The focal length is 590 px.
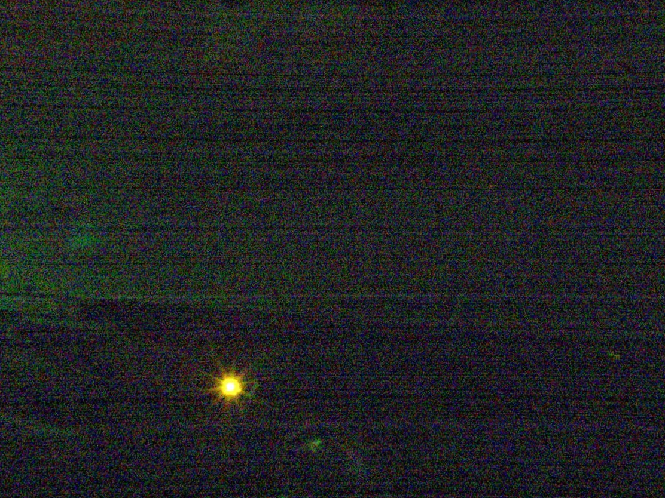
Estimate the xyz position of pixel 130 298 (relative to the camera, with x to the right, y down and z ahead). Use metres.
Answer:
(-0.99, 0.24, 3.07)

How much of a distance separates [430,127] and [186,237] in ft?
4.20

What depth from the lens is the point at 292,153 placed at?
2.35 m

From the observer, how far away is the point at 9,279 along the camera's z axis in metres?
3.69

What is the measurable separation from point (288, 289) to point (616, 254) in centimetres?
124

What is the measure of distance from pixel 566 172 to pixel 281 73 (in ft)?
4.01

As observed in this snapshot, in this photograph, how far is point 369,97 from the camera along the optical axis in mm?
1989

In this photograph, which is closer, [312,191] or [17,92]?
[312,191]

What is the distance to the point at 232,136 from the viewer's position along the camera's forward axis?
245 centimetres

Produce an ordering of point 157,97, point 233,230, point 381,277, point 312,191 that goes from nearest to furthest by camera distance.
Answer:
point 381,277
point 312,191
point 233,230
point 157,97

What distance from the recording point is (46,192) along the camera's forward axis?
3423 mm

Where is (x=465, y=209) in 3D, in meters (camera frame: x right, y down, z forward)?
(0.44, -0.13, 1.89)

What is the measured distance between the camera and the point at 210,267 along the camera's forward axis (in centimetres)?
262

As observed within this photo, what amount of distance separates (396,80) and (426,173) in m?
0.38

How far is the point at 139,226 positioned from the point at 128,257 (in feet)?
0.55

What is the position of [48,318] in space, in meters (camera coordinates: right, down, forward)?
(-1.67, 0.39, 3.73)

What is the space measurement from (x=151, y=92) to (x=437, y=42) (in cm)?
152

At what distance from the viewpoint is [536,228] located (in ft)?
5.76

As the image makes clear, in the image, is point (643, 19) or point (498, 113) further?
point (498, 113)

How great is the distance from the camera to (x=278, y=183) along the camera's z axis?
2275mm

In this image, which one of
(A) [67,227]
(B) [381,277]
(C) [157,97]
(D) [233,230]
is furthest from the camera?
(A) [67,227]

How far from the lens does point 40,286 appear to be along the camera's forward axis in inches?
141

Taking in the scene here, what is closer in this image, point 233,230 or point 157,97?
point 233,230
